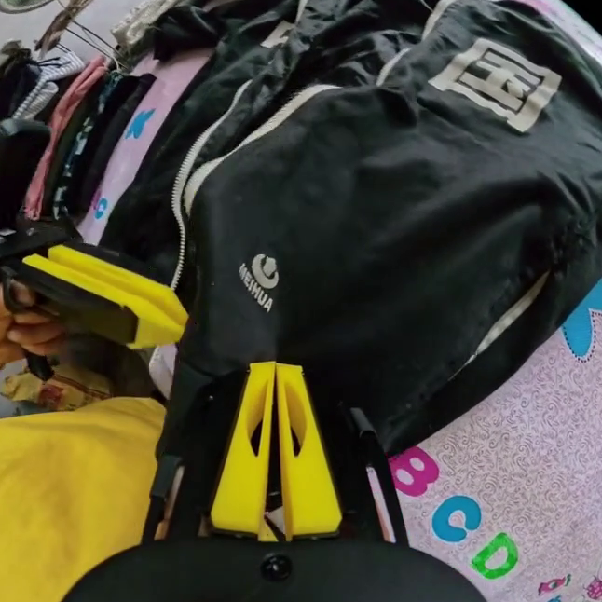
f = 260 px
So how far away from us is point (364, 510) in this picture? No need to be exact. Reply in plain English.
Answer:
The camera sees point (364, 510) at a depth of 5 centimeters.
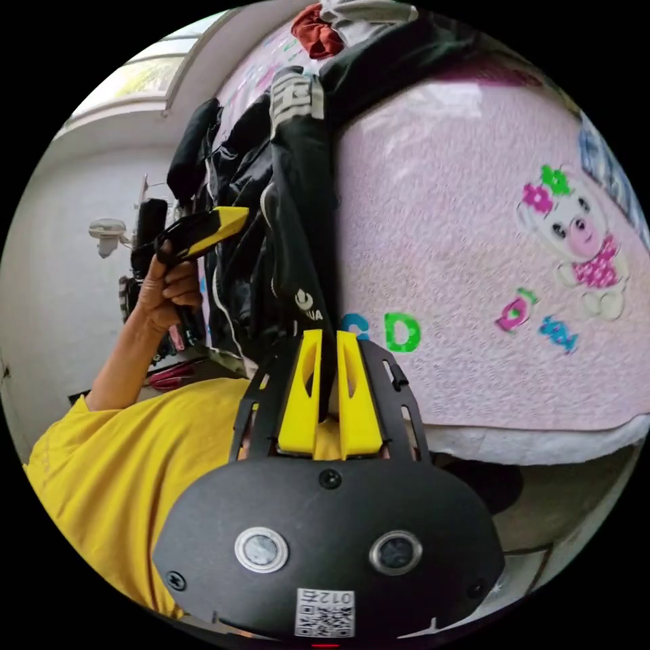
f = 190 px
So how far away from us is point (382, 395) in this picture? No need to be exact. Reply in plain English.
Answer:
The camera sees point (382, 395) at a depth of 8 centimeters.
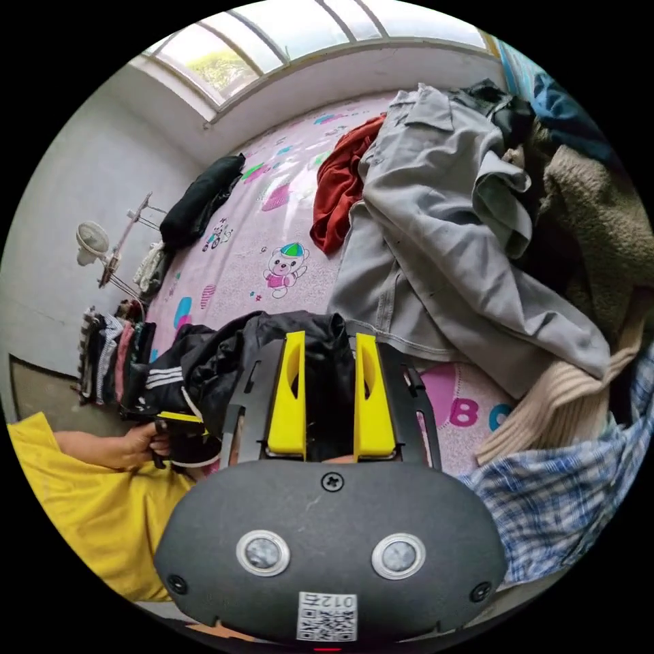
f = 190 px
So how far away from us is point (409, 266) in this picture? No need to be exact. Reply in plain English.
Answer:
The camera sees point (409, 266) at a depth of 24 centimeters.
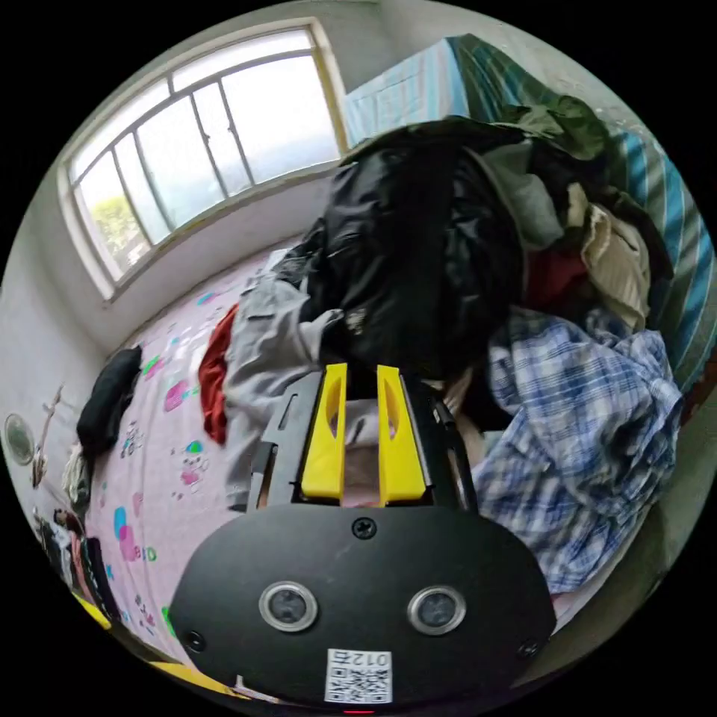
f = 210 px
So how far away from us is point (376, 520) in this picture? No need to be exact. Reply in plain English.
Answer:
The camera sees point (376, 520) at a depth of 5 centimeters.
